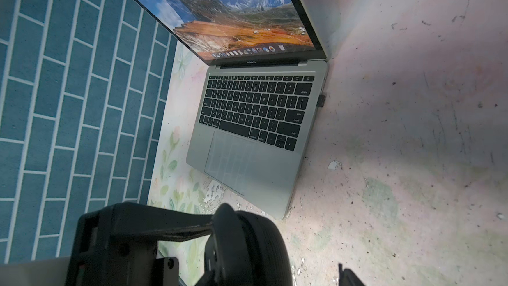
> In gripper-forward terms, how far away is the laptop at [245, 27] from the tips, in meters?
0.250
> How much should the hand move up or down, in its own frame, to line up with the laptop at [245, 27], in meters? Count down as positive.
-0.125
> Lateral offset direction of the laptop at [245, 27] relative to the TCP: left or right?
left
